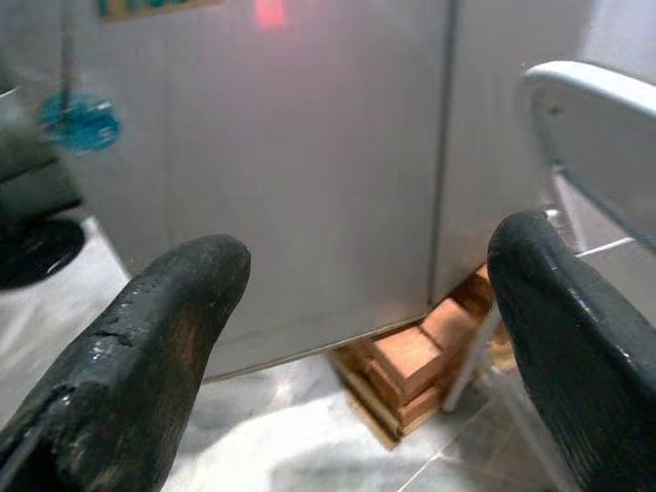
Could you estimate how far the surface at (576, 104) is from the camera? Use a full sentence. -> The camera sees the surface at (576, 104) at a depth of 323 mm.
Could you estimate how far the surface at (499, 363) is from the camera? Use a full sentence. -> The camera sees the surface at (499, 363) at a depth of 922 mm.
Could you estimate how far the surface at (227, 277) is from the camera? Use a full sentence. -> The camera sees the surface at (227, 277) at a depth of 91 mm.
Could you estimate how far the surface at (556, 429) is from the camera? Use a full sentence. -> The camera sees the surface at (556, 429) at a depth of 74 mm.
